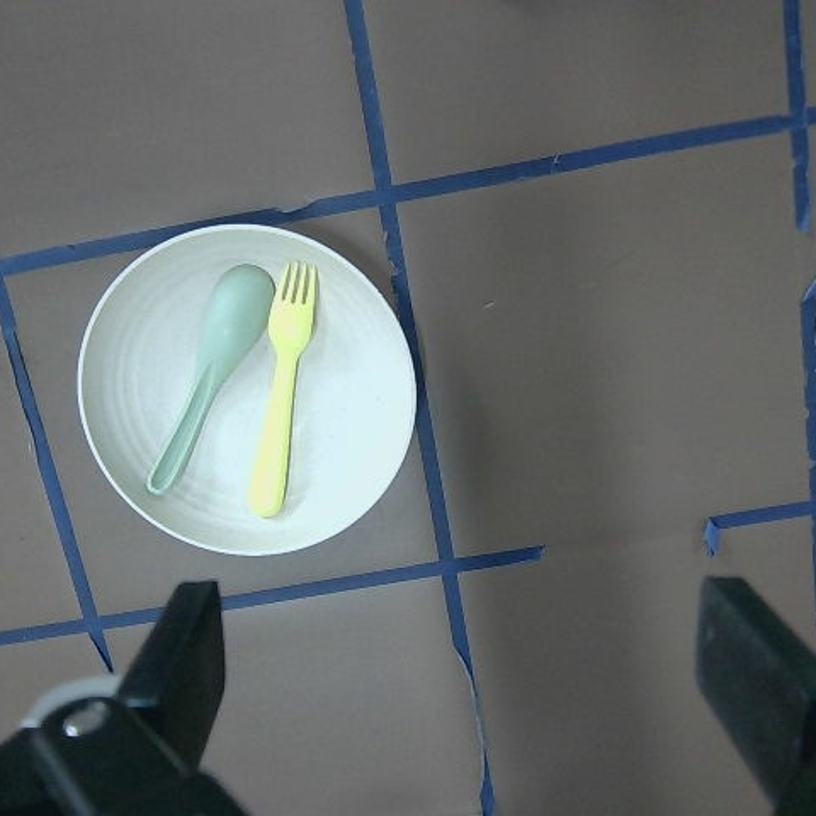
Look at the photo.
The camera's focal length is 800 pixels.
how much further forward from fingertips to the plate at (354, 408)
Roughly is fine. 0.33 meters
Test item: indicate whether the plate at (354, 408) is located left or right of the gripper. left
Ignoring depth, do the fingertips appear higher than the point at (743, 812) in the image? yes
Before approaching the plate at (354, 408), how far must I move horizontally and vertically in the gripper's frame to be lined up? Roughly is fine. left by 0.05 meters, down by 0.03 meters
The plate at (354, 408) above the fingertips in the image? yes
